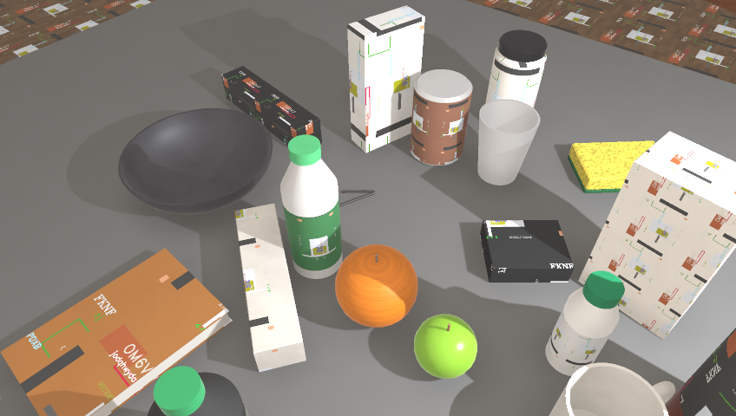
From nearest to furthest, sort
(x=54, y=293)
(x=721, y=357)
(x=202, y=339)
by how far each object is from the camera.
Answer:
(x=721, y=357)
(x=202, y=339)
(x=54, y=293)

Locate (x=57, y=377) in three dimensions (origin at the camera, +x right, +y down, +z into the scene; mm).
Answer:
(-288, 158, 491)

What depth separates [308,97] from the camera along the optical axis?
841 mm

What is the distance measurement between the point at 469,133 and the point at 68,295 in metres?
0.553

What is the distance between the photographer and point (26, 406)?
0.491 metres

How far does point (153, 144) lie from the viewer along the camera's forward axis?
0.710 metres

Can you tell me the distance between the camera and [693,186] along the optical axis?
1.432 ft

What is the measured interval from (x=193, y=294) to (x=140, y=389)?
104 millimetres

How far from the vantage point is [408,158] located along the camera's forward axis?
2.413 ft

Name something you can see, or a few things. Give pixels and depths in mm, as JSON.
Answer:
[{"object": "book", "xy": [116, 340], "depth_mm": 518}, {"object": "mug", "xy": [612, 393], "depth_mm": 447}, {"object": "box", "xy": [384, 74], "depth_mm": 671}]

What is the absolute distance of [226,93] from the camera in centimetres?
83.0

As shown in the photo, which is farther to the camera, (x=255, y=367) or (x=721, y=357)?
(x=255, y=367)

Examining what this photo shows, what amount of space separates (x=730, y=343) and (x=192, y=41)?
923mm

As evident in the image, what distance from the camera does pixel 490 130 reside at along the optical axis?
2.074ft

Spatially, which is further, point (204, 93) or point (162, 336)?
point (204, 93)

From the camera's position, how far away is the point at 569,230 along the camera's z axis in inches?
25.15

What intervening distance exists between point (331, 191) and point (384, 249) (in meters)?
0.078

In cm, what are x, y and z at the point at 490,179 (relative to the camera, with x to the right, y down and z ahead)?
(16.1, -3.7, 69.2)
